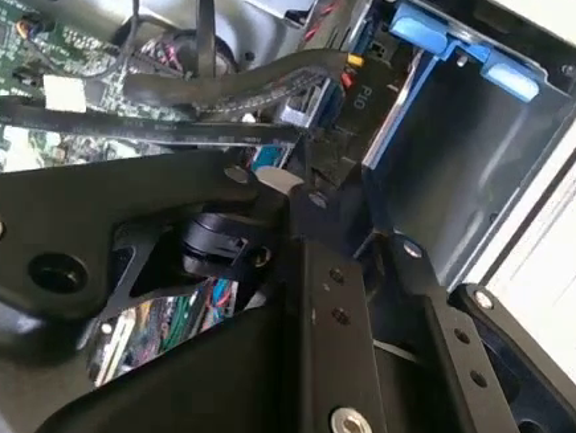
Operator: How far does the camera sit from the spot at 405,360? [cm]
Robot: 9.1
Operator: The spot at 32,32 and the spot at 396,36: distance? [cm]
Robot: 20.9
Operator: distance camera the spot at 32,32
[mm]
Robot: 273
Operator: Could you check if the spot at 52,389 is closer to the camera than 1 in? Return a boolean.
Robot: false
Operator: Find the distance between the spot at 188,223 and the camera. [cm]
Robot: 10.5
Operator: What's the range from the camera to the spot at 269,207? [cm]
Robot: 11.7
